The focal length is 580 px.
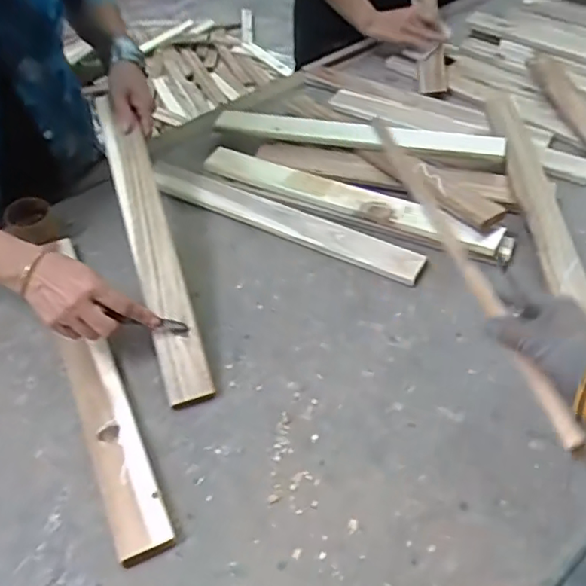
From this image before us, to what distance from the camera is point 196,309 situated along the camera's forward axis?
71.5cm

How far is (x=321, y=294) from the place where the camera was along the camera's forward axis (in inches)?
29.51

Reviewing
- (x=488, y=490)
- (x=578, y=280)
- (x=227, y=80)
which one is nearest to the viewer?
(x=488, y=490)

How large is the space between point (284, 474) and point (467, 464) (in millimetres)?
185

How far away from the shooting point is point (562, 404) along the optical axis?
495 mm

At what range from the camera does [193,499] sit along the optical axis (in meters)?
0.569

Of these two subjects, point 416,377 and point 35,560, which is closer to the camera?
point 35,560

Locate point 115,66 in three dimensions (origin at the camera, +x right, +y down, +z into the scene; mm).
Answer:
(-250, -319, 824)

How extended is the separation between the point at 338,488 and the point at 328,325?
0.206 meters

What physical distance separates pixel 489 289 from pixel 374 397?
0.178 metres

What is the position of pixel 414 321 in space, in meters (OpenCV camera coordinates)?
(0.150, 0.036, 0.720)

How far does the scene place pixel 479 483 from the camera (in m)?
0.579

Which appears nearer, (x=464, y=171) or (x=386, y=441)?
(x=386, y=441)

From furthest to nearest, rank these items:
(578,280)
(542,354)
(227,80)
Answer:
(227,80), (578,280), (542,354)

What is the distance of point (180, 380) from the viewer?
638 mm

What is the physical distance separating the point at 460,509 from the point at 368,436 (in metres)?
0.113

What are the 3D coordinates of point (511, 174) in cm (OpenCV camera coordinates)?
(32.3, -17.6, 86.5)

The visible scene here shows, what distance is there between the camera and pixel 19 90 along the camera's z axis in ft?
2.426

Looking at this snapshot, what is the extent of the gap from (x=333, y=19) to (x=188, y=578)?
101.1 cm

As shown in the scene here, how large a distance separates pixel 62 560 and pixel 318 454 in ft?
0.849

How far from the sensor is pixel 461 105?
3.435ft

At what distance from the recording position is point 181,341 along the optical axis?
2.161 feet

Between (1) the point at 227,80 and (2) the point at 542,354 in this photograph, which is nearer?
(2) the point at 542,354
